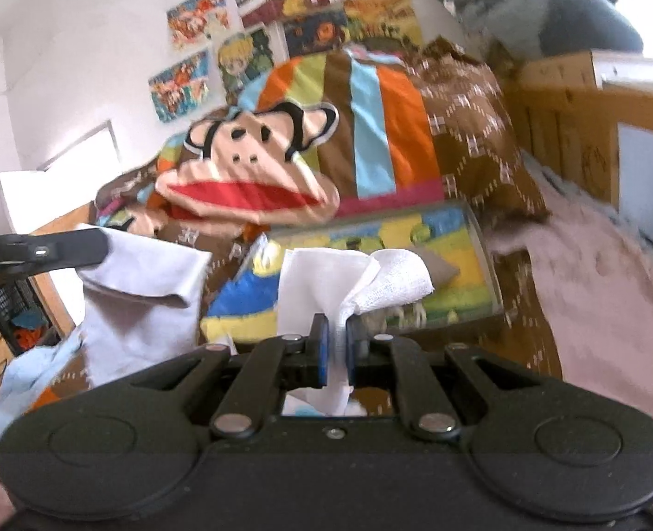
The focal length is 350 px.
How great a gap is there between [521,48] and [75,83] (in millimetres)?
2357

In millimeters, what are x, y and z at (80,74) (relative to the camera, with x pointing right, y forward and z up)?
(-1550, 1551, 1166)

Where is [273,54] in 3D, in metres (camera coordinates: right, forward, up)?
(-0.235, 1.314, 0.901)

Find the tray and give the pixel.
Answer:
(477,229)

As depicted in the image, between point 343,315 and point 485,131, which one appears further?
point 485,131

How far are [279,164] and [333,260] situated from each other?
0.558 m

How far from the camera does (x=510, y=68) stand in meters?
0.722

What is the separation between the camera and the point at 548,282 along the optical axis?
0.371 meters

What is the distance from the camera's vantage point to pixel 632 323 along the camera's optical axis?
24.9cm

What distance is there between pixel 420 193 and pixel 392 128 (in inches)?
4.90

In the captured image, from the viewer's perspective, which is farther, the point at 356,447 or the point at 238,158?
the point at 238,158

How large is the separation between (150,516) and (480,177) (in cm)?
60.2

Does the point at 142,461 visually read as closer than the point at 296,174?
Yes

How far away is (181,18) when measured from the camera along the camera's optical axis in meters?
1.335

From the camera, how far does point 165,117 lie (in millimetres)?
1597

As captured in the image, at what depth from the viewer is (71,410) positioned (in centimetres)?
5.5

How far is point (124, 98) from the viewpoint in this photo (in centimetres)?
158.6

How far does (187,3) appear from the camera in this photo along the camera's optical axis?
1.289 meters

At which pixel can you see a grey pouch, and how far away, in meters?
(440, 268), 0.444 meters
